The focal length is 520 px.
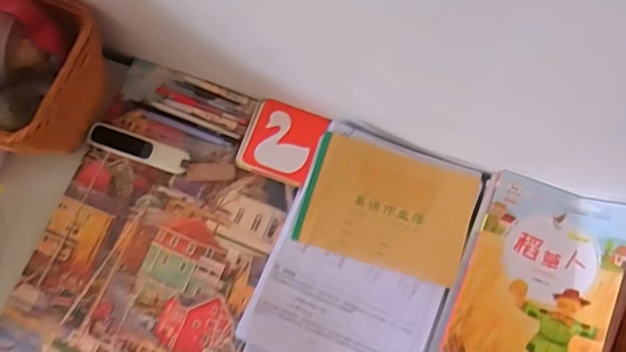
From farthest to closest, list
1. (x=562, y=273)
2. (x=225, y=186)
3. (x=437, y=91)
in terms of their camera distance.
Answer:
(x=437, y=91) > (x=225, y=186) > (x=562, y=273)

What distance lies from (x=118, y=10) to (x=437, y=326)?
591 millimetres

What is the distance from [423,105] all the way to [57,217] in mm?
627

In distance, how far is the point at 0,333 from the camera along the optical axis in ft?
2.292

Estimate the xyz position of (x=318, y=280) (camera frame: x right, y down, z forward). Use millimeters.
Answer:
(7, 132, 661)

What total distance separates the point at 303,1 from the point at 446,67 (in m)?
0.276

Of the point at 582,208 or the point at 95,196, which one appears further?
the point at 95,196

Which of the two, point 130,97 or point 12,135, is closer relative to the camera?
point 12,135

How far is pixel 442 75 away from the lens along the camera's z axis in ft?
3.040

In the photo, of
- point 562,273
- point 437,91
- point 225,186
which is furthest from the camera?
point 437,91

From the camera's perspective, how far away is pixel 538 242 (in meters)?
0.635

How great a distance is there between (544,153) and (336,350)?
1.663 ft

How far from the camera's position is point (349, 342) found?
25.22 inches

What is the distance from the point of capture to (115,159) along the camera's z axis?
2.504ft

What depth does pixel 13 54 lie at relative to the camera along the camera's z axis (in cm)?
72.3

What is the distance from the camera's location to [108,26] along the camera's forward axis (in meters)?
0.733

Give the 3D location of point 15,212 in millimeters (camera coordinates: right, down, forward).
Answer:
(-426, 53, 752)

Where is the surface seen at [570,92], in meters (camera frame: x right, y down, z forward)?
(0.421, -0.137, 0.858)

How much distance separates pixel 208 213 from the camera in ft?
2.405

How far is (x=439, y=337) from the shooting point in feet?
2.065

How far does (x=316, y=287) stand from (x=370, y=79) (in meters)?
0.438

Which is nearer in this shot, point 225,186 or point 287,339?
point 287,339

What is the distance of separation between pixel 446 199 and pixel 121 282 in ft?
1.467
